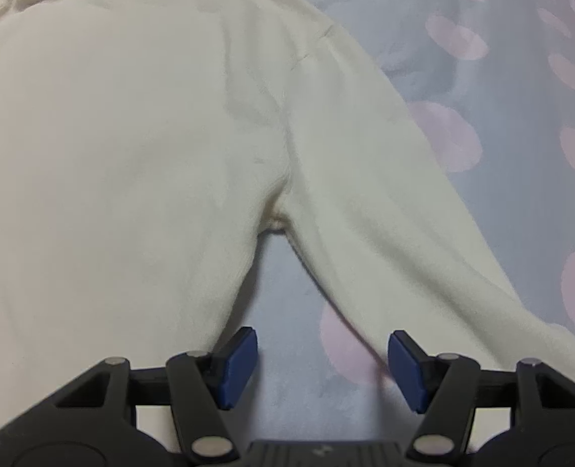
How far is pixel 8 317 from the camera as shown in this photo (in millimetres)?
166

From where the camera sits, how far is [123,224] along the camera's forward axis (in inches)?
7.63

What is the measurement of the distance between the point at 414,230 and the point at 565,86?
12.79 inches

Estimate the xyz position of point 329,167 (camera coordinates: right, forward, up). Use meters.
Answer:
(0.025, 0.228, 0.040)

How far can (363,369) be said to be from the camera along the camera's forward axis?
0.187 m

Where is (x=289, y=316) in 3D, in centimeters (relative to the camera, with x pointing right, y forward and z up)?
(0.0, 19.3, -4.3)

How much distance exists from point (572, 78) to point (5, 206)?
0.586 m

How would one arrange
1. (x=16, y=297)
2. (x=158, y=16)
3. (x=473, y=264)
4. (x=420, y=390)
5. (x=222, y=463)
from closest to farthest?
(x=222, y=463) < (x=420, y=390) < (x=16, y=297) < (x=473, y=264) < (x=158, y=16)

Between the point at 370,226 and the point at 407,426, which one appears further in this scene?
the point at 370,226

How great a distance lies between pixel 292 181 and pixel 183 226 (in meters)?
0.066

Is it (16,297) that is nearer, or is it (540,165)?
(16,297)

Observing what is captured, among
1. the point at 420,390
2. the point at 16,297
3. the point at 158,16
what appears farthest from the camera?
the point at 158,16

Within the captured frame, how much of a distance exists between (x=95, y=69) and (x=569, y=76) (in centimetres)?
51.3

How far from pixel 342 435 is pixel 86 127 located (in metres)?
0.237

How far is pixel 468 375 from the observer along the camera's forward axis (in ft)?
0.264

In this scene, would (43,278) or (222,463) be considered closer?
(222,463)

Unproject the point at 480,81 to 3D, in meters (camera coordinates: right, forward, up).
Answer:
(0.174, 0.296, 0.144)

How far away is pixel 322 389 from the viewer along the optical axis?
0.180 meters

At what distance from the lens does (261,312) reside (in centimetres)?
19.1

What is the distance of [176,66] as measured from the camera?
0.786 feet

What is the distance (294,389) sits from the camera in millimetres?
178

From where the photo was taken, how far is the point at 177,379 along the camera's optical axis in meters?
0.084

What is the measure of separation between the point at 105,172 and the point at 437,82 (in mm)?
262
